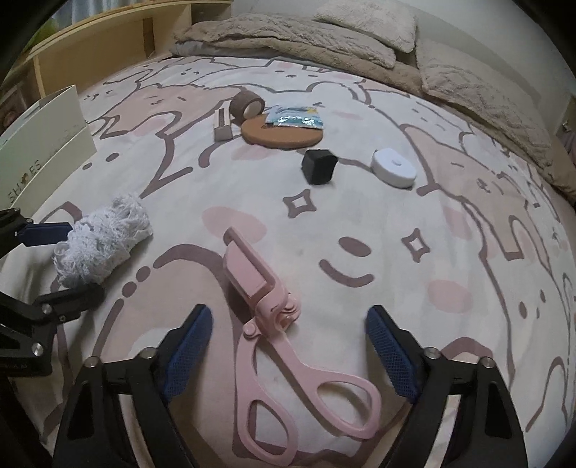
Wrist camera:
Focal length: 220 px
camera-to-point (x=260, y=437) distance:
0.079 m
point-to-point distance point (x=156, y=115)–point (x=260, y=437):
0.429 m
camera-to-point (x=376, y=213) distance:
0.172 m
